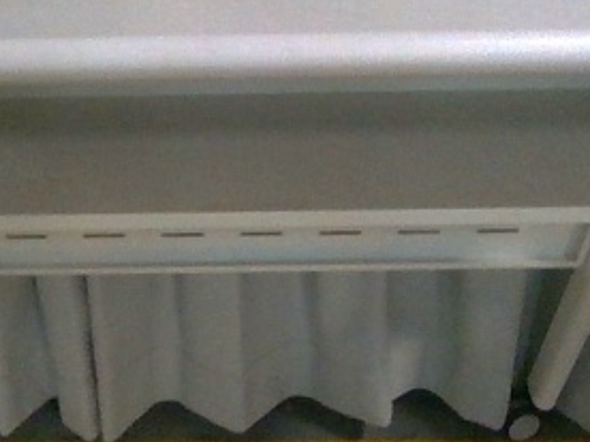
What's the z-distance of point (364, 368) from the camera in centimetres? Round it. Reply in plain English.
Approximately 108 cm.
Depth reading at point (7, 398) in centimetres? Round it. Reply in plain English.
It's about 107 cm away.
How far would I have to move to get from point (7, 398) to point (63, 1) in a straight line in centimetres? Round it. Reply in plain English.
Close to 70 cm.
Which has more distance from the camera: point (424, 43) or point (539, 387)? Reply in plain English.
Farther: point (539, 387)
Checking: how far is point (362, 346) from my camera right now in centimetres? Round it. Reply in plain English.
It's about 106 cm away.
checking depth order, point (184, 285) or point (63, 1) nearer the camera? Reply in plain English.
The nearer one is point (63, 1).
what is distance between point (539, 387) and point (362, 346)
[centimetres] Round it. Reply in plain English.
I get 23 cm.
